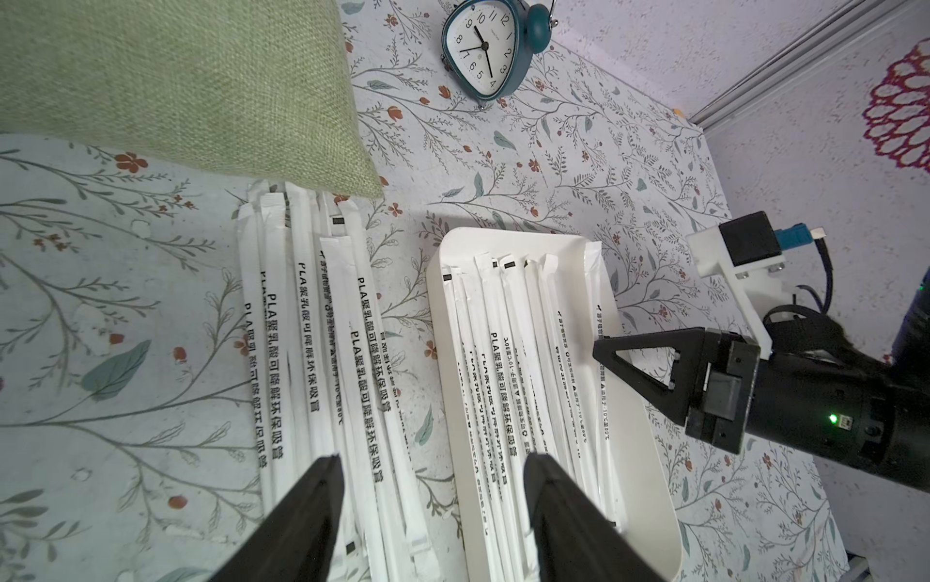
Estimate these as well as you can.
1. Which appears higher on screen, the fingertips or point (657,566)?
The fingertips.
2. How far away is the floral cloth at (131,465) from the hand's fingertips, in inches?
About 6.7 inches.
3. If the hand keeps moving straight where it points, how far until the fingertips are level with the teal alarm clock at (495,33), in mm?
About 321 millimetres.
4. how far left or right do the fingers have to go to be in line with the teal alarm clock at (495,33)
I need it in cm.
5.2 centimetres right.
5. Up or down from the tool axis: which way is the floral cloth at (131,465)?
Down.
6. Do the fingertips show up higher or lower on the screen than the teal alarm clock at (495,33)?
Lower.
